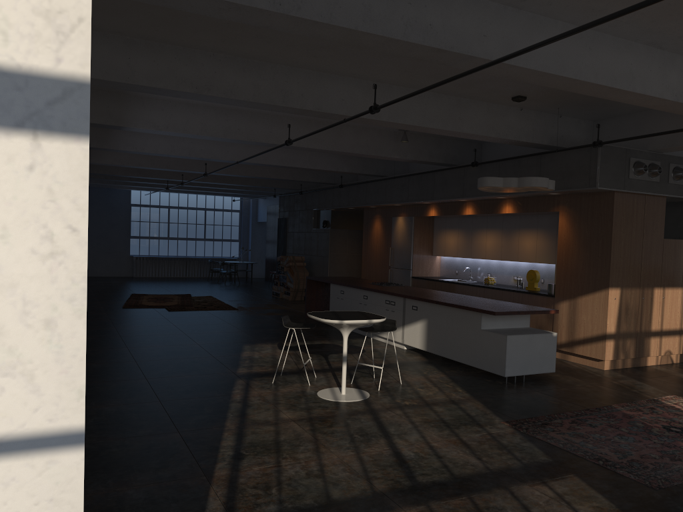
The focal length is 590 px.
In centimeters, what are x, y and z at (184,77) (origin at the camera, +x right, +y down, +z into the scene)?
(-209, -220, 678)

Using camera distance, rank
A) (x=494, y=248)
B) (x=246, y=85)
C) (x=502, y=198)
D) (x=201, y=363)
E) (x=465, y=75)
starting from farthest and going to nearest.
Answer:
(x=494, y=248) > (x=502, y=198) > (x=201, y=363) > (x=246, y=85) > (x=465, y=75)

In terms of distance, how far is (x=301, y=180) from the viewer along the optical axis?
1673 cm

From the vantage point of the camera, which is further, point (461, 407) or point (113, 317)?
point (113, 317)

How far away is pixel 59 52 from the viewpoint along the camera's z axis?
114 cm

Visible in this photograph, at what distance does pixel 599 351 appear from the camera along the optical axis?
355 inches

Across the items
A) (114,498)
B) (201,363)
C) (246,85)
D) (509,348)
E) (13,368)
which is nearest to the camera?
(13,368)

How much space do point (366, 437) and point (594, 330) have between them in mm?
5052

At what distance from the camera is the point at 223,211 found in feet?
85.4

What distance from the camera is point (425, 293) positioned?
33.9 ft

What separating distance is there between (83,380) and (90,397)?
594cm

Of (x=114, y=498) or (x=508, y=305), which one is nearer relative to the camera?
(x=114, y=498)

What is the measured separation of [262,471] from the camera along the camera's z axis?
4626 millimetres

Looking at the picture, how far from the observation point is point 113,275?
24.0 m

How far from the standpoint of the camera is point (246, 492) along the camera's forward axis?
4228mm

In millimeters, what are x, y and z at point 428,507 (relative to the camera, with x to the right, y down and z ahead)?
(431, 1655, 4103)

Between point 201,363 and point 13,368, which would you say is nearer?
point 13,368

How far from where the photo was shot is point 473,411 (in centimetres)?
649

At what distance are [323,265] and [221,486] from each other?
12.9 metres

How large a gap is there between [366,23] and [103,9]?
2812 mm

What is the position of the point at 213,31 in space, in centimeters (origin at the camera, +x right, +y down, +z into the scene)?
(-160, -249, 619)

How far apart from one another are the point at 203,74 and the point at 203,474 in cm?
455

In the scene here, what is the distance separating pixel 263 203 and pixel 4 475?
81.6 ft
